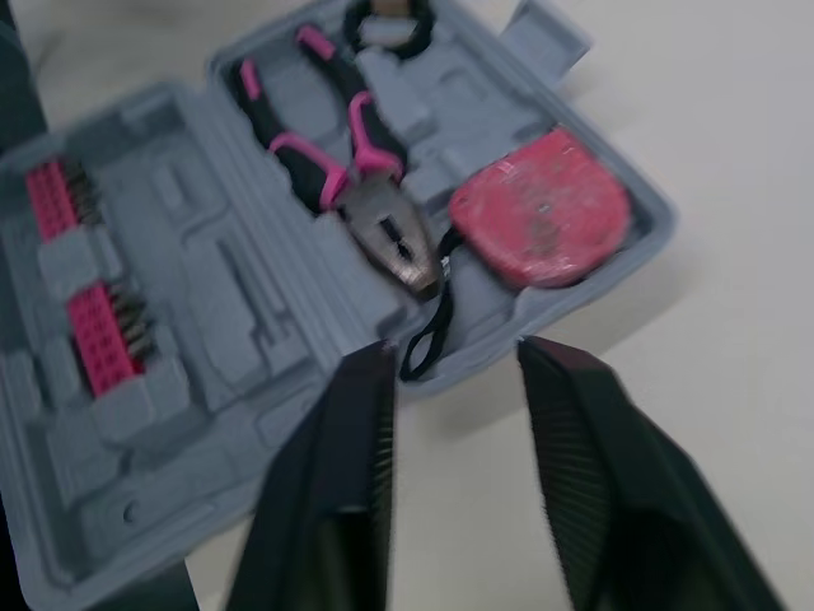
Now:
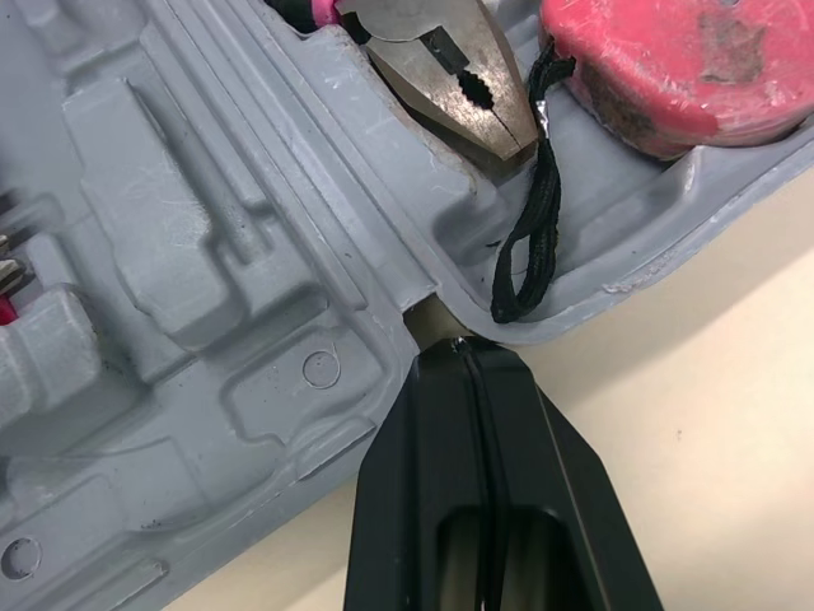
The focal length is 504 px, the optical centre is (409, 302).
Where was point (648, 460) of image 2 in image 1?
[664, 407]
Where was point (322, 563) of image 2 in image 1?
[466, 449]
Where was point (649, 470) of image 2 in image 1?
[665, 412]
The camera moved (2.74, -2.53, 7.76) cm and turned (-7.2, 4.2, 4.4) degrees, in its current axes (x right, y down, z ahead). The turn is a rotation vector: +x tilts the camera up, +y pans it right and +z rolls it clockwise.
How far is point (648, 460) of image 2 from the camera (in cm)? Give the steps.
Match in image 1: (664, 407)
Lens distortion: small
Without the rotation = (664, 407) rotated by (7.2, -4.2, -4.4) degrees = (620, 323)
Shift in y = 323 − 460 = -137 px
Pixels from centre = 323 − 302 = 21 px
Depth = (focal length × move down − pixels from centre × move ahead) ÷ shift = (504 × (-2.53) − 21 × 7.76) ÷ (-137) = (-1275.12 − 162.96) ÷ (-137) = -1438.08 ÷ (-137) = 10.5 cm
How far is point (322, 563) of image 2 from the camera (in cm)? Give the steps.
Match in image 1: (466, 449)
Lens distortion: small
Without the rotation = (466, 449) rotated by (7.2, -4.2, -4.4) degrees = (436, 379)
Shift in y = 379 − 563 = -184 px
Pixels from centre = 379 − 302 = 77 px
Depth = (focal length × move down − pixels from centre × move ahead) ÷ shift = (504 × (-2.53) − 77 × 7.76) ÷ (-184) = (-1275.12 − 597.52) ÷ (-184) = -1872.64 ÷ (-184) = 10.2 cm
